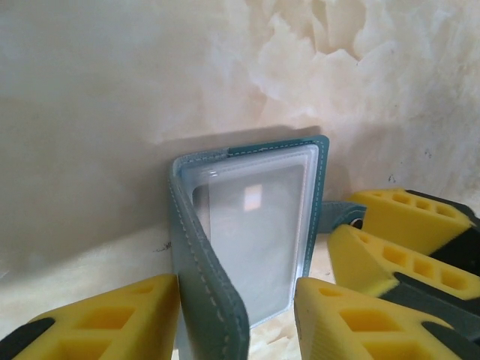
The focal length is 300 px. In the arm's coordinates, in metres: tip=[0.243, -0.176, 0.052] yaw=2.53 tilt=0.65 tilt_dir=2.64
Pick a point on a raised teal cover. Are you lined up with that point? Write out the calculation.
Raised teal cover: pixel (214, 300)
Going straight down, the gripper lands at: (179, 234)
Offset right in the picture ≈ -0.019 m, after correcting for the viewing angle (in raw pixels, the point is right of the landing spot)
Offset up in the picture ≈ 0.021 m, after correcting for the viewing angle (in raw pixels, the point is below the landing spot)
Picture right, in the arm's axes = (cos(yaw), sin(yaw)) = (cos(2.53), sin(2.53)) = (-0.819, 0.574)
Picture up, in the arm's axes = (-sin(yaw), cos(yaw)) = (-0.574, -0.819)
Move = offset right × picture right + offset up × picture up = -0.019 × (-0.819, 0.574) + 0.021 × (-0.574, -0.819) = (0.004, -0.028) m
Target = tip + move = (0.243, -0.176) + (0.004, -0.028) = (0.247, -0.204) m
Length of the move = √(0.004² + (-0.028)²) = 0.028 m
Lined up (within 0.02 m)? 0.028 ≥ 0.02, so no
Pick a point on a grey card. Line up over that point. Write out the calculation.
Grey card: pixel (255, 232)
Going straight down, the gripper lands at: (179, 234)
Offset right in the picture ≈ 0.036 m
Offset up in the picture ≈ -0.010 m
Picture right, in the arm's axes = (cos(yaw), sin(yaw)) = (cos(2.53), sin(2.53)) = (-0.819, 0.574)
Picture up, in the arm's axes = (-sin(yaw), cos(yaw)) = (-0.574, -0.819)
Move = offset right × picture right + offset up × picture up = 0.036 × (-0.819, 0.574) + (-0.010) × (-0.574, -0.819) = (-0.024, 0.029) m
Target = tip + move = (0.243, -0.176) + (-0.024, 0.029) = (0.219, -0.147) m
Length of the move = √((-0.024)² + 0.029²) = 0.038 m
Already lined up (within 0.02 m)? 0.038 ≥ 0.02, so no
